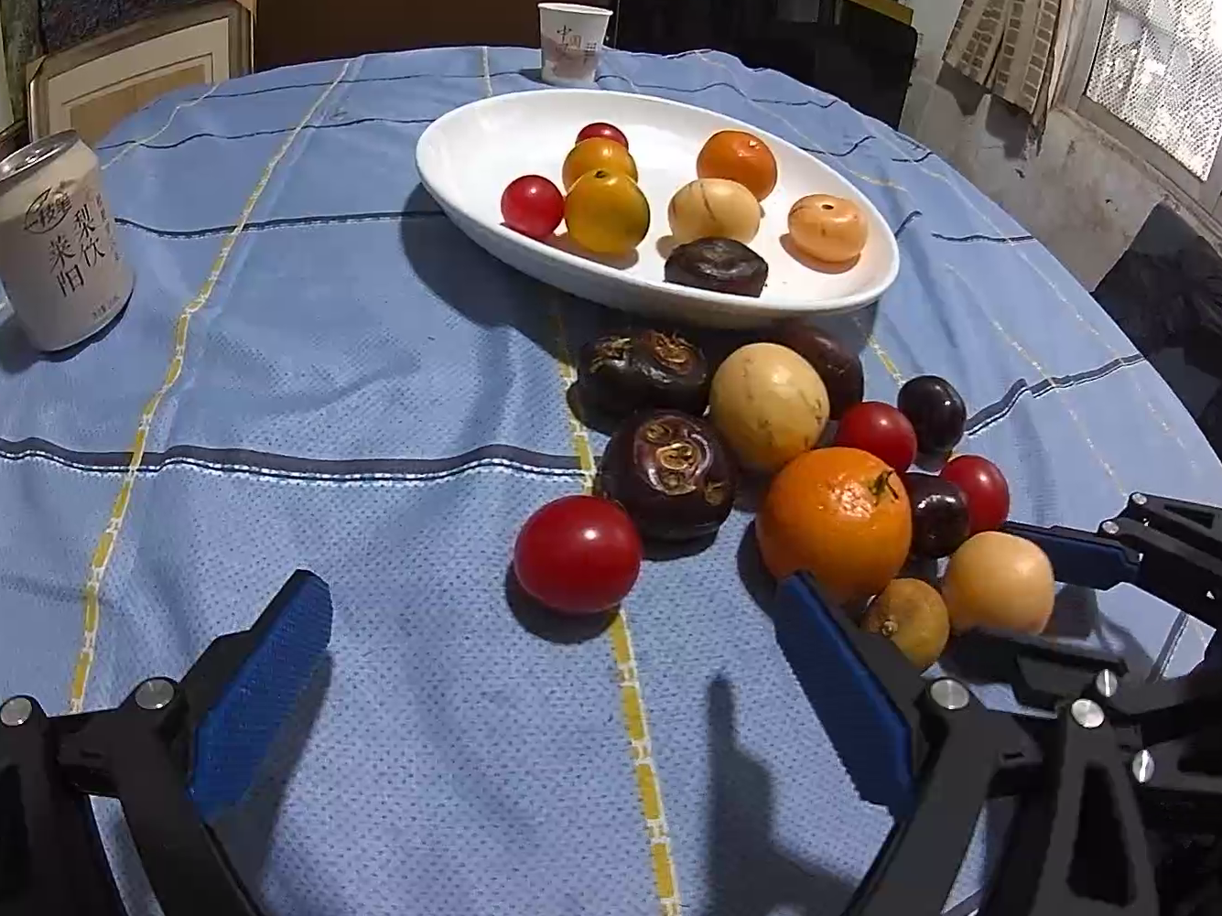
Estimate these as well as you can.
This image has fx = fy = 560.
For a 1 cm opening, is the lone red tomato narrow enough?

No.

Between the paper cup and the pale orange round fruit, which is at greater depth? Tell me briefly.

Probably the paper cup.

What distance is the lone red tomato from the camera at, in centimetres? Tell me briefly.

12.6 cm or so.

